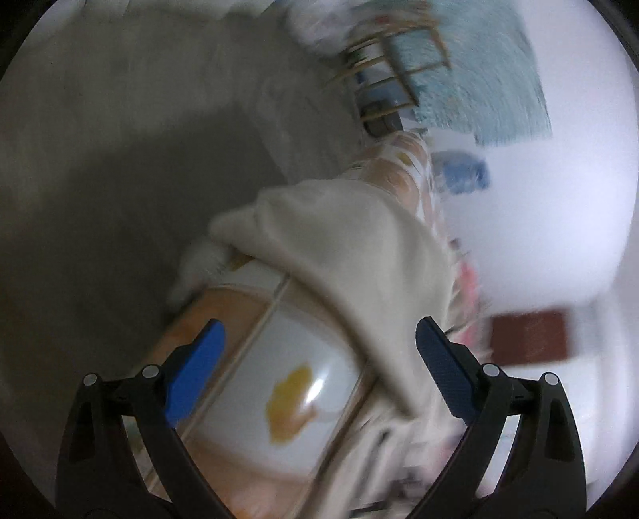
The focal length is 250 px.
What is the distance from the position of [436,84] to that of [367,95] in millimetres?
554

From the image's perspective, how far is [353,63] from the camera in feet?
4.44

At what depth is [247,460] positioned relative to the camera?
0.332ft

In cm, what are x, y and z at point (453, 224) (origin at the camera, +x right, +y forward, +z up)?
(126.2, 211.3, 29.2)

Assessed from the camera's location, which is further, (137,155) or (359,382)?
(137,155)

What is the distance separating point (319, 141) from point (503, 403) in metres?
1.11

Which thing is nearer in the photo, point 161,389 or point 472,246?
point 161,389

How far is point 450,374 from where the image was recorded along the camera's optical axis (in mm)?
77

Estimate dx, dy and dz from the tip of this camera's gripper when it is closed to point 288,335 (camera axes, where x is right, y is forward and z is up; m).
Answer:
(-0.022, 0.026, -0.018)

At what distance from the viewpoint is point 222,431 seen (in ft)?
0.35

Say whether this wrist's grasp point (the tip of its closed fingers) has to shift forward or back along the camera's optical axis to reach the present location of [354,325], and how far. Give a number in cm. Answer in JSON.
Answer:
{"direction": "forward", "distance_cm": 5.3}

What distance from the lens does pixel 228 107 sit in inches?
25.05

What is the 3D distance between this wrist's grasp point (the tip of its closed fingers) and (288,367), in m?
0.04

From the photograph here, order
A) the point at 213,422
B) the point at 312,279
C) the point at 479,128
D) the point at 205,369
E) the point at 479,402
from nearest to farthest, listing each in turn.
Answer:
the point at 479,402, the point at 205,369, the point at 213,422, the point at 312,279, the point at 479,128

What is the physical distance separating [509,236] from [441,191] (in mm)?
917

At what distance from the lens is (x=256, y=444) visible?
109mm

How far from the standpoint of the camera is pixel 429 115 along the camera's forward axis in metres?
1.55

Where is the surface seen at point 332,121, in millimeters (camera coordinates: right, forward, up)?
(49, 1114, 674)

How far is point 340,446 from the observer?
15.9cm

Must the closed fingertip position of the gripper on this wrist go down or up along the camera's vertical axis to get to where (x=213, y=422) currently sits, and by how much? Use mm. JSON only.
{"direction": "down", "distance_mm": 63}

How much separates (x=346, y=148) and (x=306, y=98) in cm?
34.9

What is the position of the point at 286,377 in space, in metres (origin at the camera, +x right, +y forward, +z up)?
(-0.023, 0.139, -0.076)

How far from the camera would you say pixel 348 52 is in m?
1.10

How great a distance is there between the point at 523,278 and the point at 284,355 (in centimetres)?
305.1

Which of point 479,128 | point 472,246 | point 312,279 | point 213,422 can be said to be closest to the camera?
point 213,422

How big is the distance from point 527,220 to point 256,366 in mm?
2541

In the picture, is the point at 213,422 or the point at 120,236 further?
the point at 120,236
